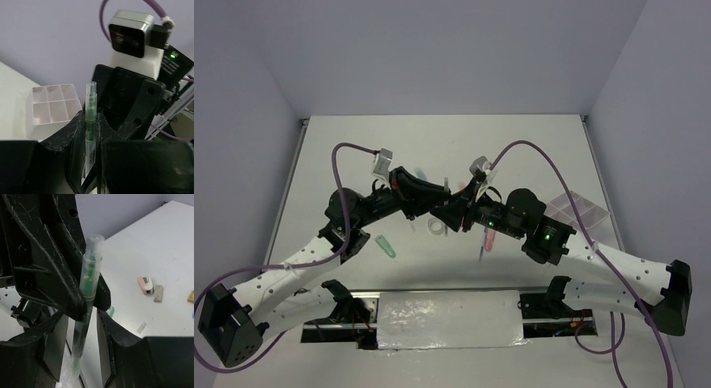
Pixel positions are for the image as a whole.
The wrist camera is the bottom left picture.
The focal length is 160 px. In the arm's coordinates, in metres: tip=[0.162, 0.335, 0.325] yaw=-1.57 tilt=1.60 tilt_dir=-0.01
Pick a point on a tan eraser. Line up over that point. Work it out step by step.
Tan eraser: at (158, 293)
Where the gripper would land: (81, 310)
Error right in the picture: about 0.117 m
Error up in the picture: about 0.216 m
Picture right, in the arm's axes = (cos(yaw), sin(yaw)) = (cos(-1.57), sin(-1.57)) = (0.001, -1.000)
Picture up, in the arm's axes = (-sin(yaw), cos(yaw)) = (1.000, 0.001)
Move = error right * picture right + error up * picture up = 0.117 * (0.001, -1.000) + 0.216 * (1.000, 0.001) = (0.216, -0.117) m
New position = tip + move = (0.162, 0.335) + (0.216, -0.117) = (0.378, 0.218) m
Length of the move = sqrt(0.216^2 + (-0.117)^2) = 0.246 m
Lined up already (within 0.02 m)? 0.246 >= 0.02, so no
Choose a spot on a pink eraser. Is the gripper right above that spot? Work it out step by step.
Pink eraser: at (145, 283)
Where the gripper would land: (81, 310)
Error right in the picture: about 0.088 m
Error up in the picture: about 0.250 m
Picture right, in the arm's axes = (cos(yaw), sin(yaw)) = (cos(-1.57), sin(-1.57)) = (0.001, -1.000)
Picture up, in the arm's axes = (-sin(yaw), cos(yaw)) = (1.000, 0.001)
Move = error right * picture right + error up * picture up = 0.088 * (0.001, -1.000) + 0.250 * (1.000, 0.001) = (0.250, -0.088) m
New position = tip + move = (0.162, 0.335) + (0.250, -0.088) = (0.412, 0.247) m
Length of the move = sqrt(0.250^2 + (-0.088)^2) = 0.265 m
Lined up (within 0.02 m)? 0.265 >= 0.02, so no
